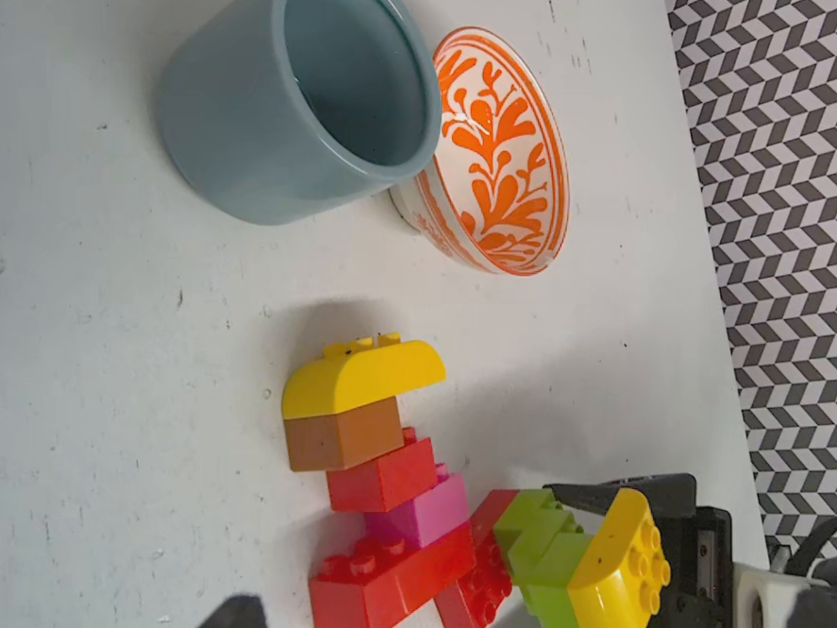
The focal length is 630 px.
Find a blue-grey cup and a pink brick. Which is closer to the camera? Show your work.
Blue-grey cup: at (297, 113), depth ≈ 19.6 cm
Pink brick: at (416, 522), depth ≈ 26.1 cm
Compare the depths: 19.6 < 26.1
Closer: blue-grey cup
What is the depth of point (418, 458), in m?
0.27
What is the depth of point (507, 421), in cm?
37.6
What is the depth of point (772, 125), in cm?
79.2
